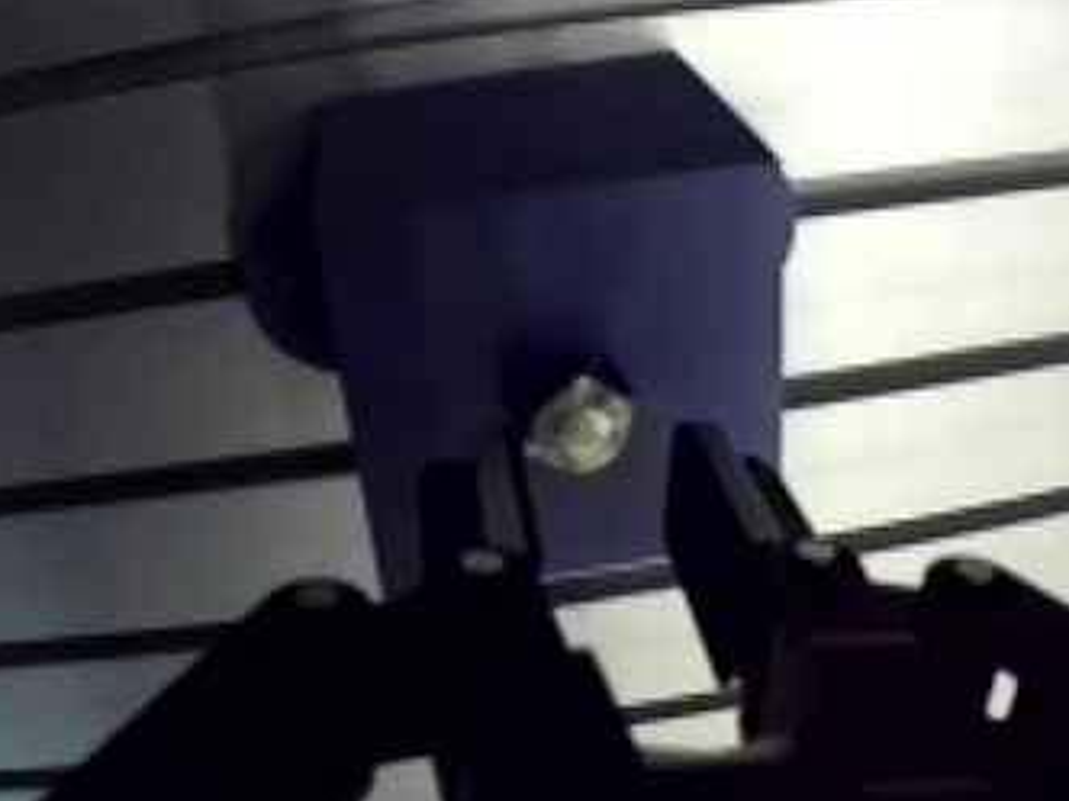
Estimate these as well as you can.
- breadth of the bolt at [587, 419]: 16 mm
